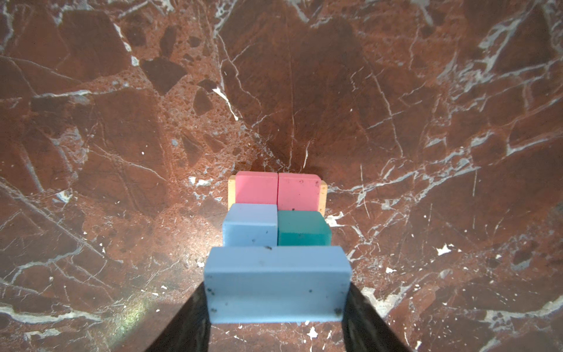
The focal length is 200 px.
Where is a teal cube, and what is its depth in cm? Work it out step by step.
Location: (303, 229)
Endpoints: (278, 228), (330, 228)
Apparent span = 330 − 278 = 52 px
Actual span ≈ 3.0 cm
Depth = focal length × actual span ÷ apparent span = 200 × 3.0 ÷ 52 = 11.5 cm
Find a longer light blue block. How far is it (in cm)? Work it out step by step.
Location: (288, 284)
Endpoints: (205, 285), (349, 283)
Apparent span = √((349 − 205)² + (285 − 283)²) = 144 px
Actual span ≈ 6.0 cm
Depth = focal length × actual span ÷ apparent span = 200 × 6.0 ÷ 144 = 8.3 cm
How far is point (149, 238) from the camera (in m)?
0.173
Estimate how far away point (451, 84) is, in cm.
14.8
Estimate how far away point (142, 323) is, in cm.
19.2
